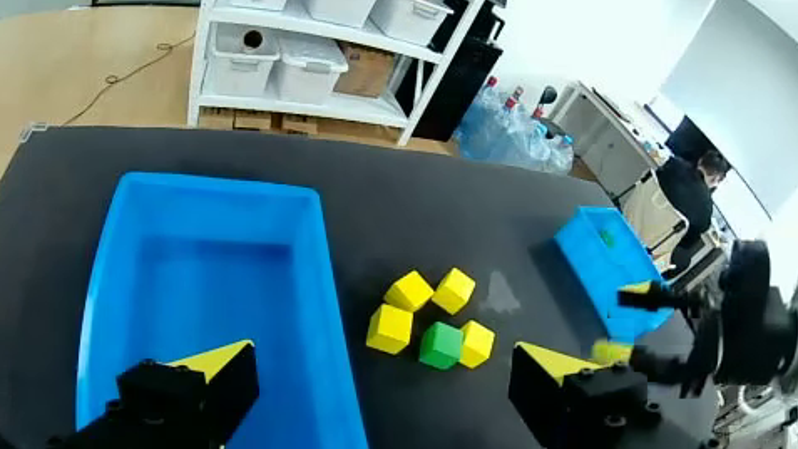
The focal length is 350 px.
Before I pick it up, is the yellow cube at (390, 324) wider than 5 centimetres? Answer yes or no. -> no
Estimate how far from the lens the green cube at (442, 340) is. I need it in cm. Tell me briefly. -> The range from the camera to the green cube at (442, 340) is 29.7 centimetres.
